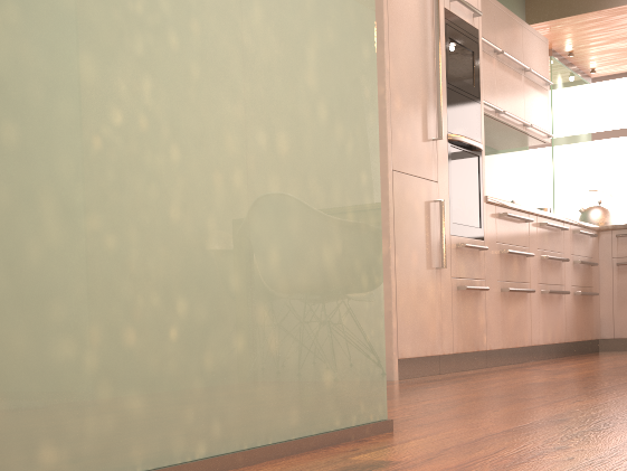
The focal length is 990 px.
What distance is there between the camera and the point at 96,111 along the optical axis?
1.41 m

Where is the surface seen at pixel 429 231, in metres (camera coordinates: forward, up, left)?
(4.66, 0.01, -0.53)

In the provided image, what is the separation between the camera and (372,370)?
2.12 metres

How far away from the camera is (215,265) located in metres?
1.64

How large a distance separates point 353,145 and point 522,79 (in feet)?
17.0

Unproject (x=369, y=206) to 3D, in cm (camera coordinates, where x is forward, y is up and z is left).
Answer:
(216, 6, -12)

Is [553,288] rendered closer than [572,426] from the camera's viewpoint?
No

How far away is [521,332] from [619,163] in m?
7.23

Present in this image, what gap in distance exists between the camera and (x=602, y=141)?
12518 mm

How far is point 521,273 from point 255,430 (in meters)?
4.28

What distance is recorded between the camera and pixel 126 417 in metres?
1.40

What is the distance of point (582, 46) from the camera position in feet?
30.2

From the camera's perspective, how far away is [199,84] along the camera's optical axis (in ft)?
5.39

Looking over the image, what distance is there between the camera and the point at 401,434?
82.4 inches

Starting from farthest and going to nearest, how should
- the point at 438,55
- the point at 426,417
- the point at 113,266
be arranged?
the point at 438,55, the point at 426,417, the point at 113,266

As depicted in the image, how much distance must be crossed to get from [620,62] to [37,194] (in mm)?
9235

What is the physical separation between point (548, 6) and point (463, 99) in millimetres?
3635

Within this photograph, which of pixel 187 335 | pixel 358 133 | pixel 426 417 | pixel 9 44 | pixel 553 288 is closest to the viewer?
pixel 9 44

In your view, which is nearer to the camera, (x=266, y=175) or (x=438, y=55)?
(x=266, y=175)

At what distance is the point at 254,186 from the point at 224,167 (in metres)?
0.10

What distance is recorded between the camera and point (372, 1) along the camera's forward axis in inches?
88.2

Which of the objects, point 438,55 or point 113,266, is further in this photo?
point 438,55

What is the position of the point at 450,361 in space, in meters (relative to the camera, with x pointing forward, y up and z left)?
(4.83, -0.61, -0.67)
